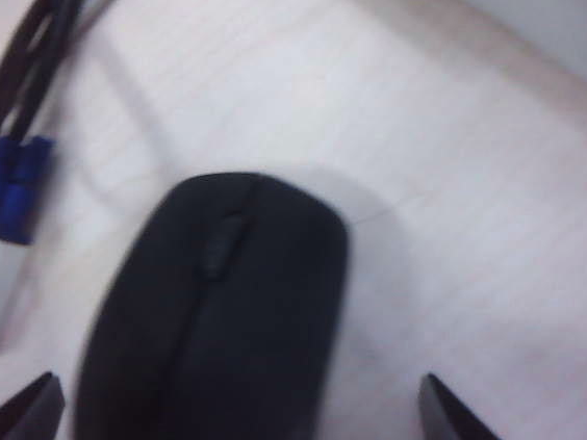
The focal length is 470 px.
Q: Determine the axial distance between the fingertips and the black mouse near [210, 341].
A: That'd be 1.2 cm.
